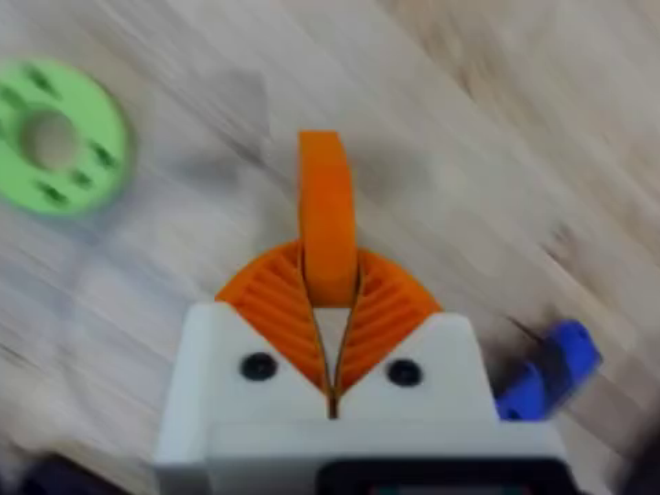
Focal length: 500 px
- How far is the point at (x=528, y=344) from me, looking through this camera in mm? Just the number.
= 422
- what is distance of the point at (x=32, y=321) to the camera
Answer in mm. Just the number.
= 333
- What's the depth of the point at (x=483, y=314) in this frame in mm? Just the number.
= 408
